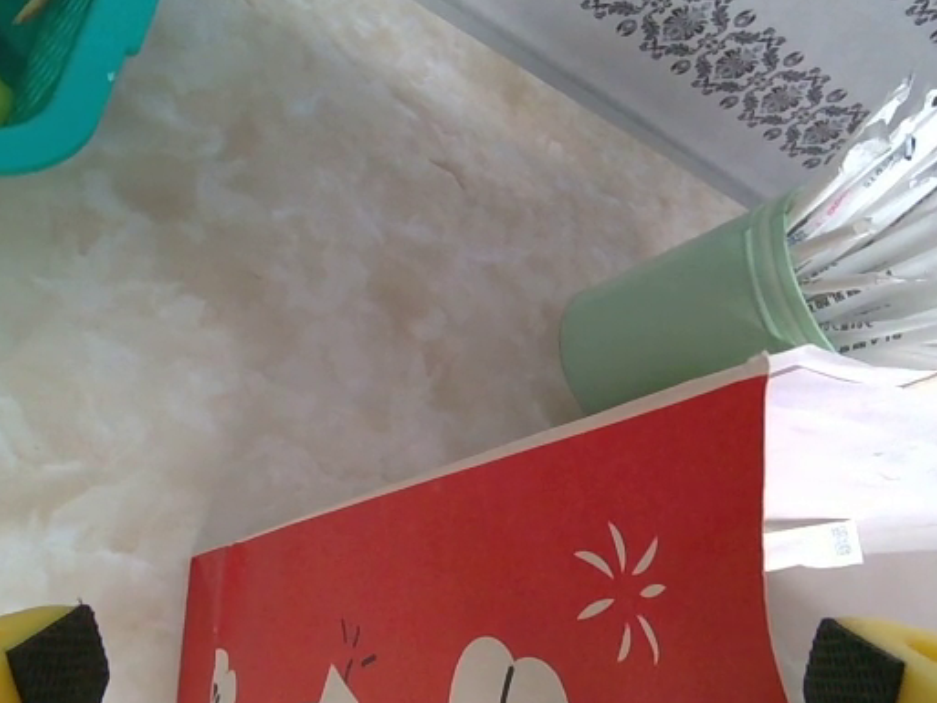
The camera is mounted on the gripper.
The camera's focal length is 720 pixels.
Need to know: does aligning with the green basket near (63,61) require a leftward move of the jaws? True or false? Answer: True
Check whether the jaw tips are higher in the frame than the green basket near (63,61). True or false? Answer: False
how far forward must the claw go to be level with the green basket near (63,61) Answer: 17.6 centimetres
